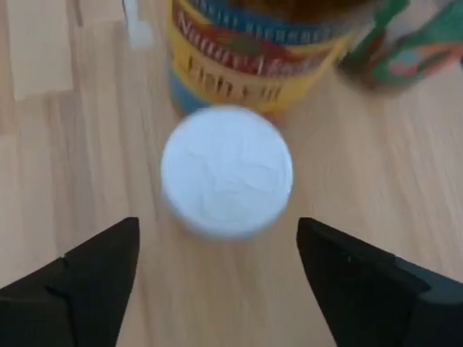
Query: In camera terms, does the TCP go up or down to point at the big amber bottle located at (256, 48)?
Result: Up
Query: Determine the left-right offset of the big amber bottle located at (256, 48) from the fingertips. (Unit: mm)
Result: Right 8 millimetres
